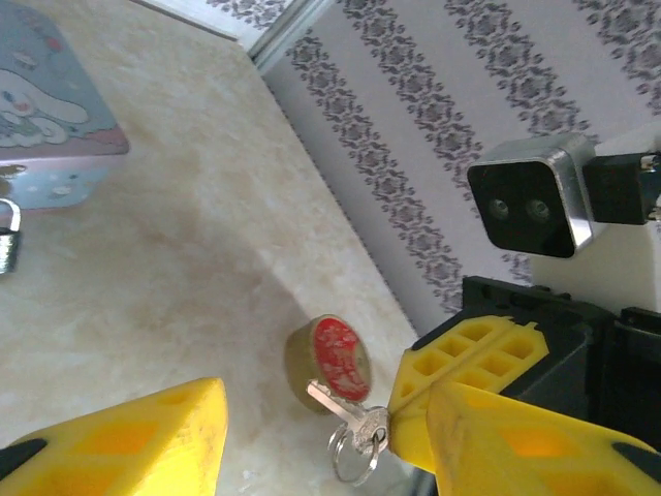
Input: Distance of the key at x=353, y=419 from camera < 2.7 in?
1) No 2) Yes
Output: 1
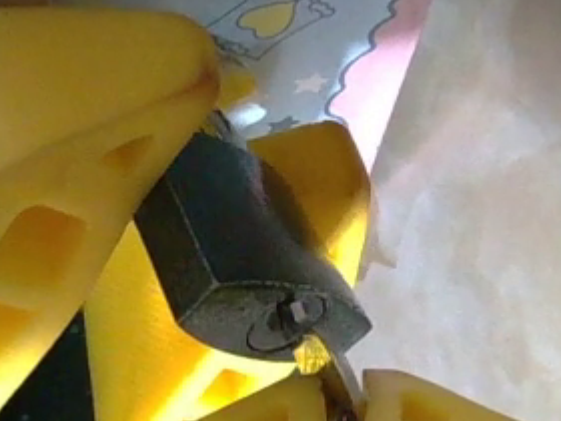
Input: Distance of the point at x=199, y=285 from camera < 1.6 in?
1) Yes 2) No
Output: 2
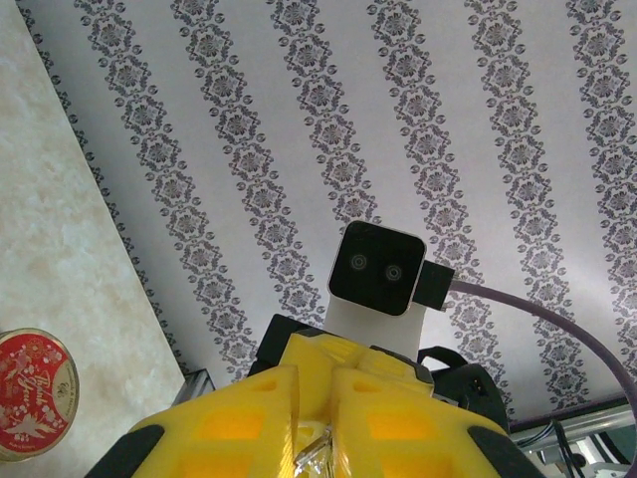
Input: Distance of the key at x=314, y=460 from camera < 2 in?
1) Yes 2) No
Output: 2
